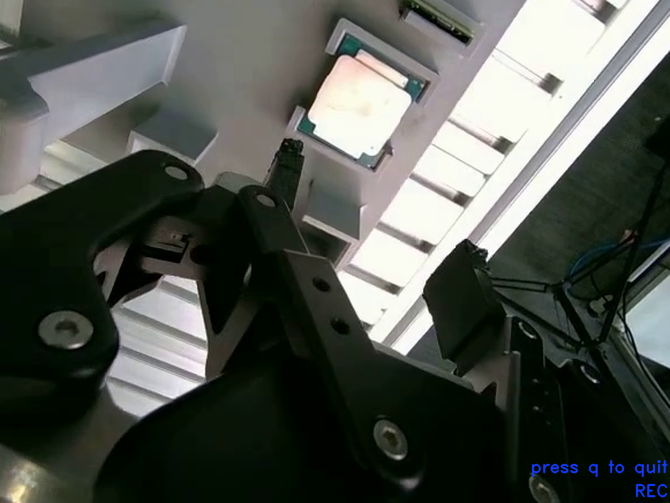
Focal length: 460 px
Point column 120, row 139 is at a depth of 10.5 in.
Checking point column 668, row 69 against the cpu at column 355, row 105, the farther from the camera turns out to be point column 668, row 69.
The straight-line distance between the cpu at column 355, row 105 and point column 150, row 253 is 6.3 in.
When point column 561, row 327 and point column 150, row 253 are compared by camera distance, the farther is point column 561, row 327.
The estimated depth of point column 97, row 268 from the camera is 3.0 in.
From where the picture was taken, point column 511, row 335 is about 4.3 in away.
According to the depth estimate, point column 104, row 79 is 6.8 in from the camera.
